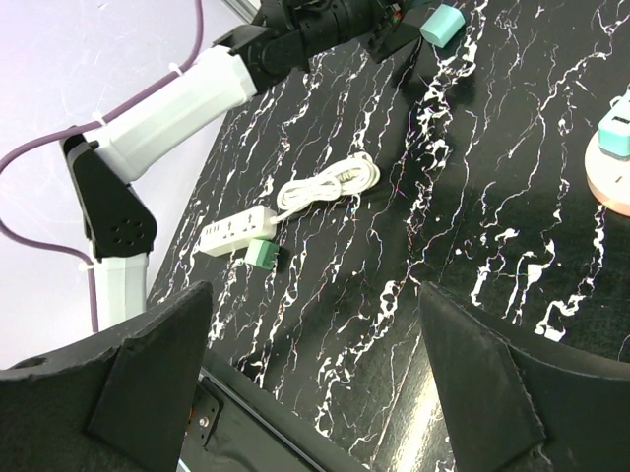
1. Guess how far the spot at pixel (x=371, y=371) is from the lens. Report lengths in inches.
Its depth is about 17.7 in.
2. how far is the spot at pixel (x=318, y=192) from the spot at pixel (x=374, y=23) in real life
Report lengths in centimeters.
The distance is about 22.9 cm.
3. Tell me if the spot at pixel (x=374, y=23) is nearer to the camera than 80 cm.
Yes.
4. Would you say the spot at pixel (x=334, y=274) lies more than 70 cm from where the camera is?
No.
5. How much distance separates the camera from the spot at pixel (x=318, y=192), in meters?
Around 0.555 m.
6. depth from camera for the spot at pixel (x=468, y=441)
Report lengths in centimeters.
Maybe 10.1 cm.
